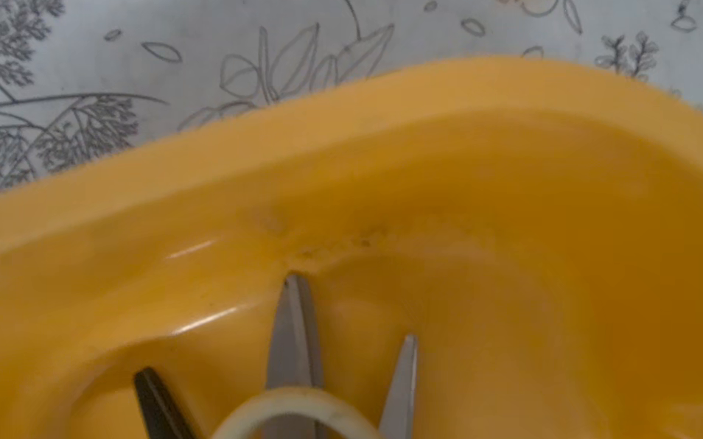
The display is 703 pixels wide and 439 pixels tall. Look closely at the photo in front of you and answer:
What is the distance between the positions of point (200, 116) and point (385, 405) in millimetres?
75

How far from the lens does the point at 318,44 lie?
0.124 metres

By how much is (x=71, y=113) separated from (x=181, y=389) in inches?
2.50

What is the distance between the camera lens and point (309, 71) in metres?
0.124

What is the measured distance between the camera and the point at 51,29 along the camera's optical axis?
12.8cm

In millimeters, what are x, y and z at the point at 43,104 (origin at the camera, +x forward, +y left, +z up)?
(127, 68, 23)

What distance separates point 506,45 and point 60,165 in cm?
10.7

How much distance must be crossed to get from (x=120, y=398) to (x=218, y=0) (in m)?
0.088

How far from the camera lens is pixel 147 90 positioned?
12.6cm

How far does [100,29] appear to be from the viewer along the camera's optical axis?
0.418 feet

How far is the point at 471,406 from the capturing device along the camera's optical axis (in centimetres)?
11.2

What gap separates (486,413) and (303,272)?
53 millimetres

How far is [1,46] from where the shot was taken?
0.129 meters

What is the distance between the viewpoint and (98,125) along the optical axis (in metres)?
0.126

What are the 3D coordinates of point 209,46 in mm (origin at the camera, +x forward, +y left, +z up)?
(126, 31, 36)

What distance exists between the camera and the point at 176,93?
0.125 m

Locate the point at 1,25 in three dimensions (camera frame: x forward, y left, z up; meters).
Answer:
(0.129, 0.077, 0.039)

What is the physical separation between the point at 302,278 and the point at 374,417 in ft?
0.114
